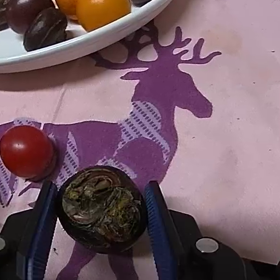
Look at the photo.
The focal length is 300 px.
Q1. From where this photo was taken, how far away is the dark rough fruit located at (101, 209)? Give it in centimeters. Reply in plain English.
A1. The dark rough fruit located at (101, 209) appears at a camera distance of 11.0 cm.

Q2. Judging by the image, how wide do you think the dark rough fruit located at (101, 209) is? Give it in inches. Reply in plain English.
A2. Side to side, the width of the dark rough fruit located at (101, 209) is about 1.3 in.

